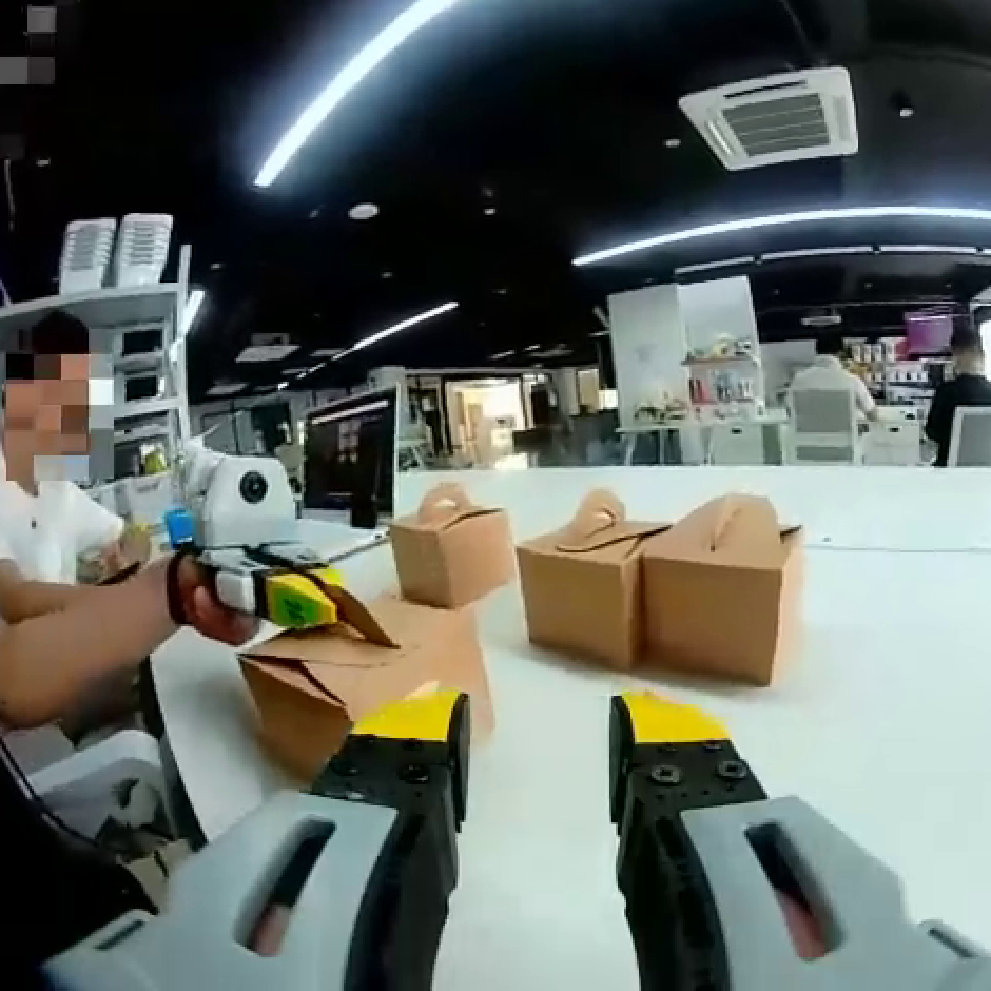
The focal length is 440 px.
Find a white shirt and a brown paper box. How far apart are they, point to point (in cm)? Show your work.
White shirt: at (827, 374), depth ≈ 222.0 cm
Brown paper box: at (452, 549), depth ≈ 42.1 cm
Difference across the image ≈ 199.5 cm
Depth difference = 222.0 - 42.1 = 179.9 cm
Distance = √(difference across the image² + depth difference²) = √(199.5² + 179.9²) = 268.6 cm
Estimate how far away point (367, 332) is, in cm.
475.6
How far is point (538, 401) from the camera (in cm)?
506.0
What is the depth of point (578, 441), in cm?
494.9
